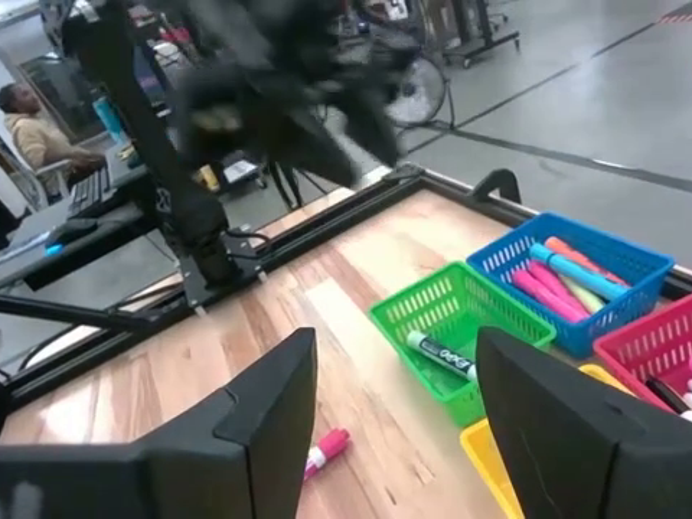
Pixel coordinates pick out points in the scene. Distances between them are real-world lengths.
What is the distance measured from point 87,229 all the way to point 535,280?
0.967m

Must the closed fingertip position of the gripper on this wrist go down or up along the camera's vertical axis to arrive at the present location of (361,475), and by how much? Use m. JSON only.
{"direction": "down", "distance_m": 0.160}

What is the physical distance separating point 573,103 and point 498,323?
318.9 cm

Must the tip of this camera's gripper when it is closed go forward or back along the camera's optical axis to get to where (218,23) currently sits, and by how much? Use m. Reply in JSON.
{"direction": "forward", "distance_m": 0.193}

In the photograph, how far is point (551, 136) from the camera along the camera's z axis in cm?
280.5

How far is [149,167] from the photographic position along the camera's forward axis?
2.013ft

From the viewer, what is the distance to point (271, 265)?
0.742 m

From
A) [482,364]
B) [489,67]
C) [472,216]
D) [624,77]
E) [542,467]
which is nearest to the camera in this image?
[542,467]

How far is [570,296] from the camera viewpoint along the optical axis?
44.6cm

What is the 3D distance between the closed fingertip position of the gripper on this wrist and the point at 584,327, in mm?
313

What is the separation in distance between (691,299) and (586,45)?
4465 millimetres

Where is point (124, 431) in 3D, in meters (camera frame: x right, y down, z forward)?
(-0.257, 0.200, 0.543)

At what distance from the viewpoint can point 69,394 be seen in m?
0.653

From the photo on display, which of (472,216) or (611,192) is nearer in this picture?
(472,216)

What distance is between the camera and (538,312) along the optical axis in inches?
16.54

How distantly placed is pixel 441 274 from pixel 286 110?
0.269 meters

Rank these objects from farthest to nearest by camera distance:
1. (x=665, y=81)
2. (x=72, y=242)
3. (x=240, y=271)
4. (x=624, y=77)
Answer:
(x=624, y=77)
(x=665, y=81)
(x=72, y=242)
(x=240, y=271)

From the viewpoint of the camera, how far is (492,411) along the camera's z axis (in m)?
0.095

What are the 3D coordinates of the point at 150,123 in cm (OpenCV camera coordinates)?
(-24.3, -17.0, 58.6)

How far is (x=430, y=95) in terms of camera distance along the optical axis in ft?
11.589

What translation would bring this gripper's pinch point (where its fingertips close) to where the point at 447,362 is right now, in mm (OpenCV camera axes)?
(82, 77, 324)

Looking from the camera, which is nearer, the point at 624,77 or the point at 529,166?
the point at 529,166

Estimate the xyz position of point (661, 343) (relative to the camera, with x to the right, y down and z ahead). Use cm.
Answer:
(24.0, 6.4, 35.0)

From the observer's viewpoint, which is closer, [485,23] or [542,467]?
[542,467]

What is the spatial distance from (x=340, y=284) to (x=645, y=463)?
588 millimetres

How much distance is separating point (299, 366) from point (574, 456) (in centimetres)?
4.6

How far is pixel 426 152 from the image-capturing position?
10.720ft
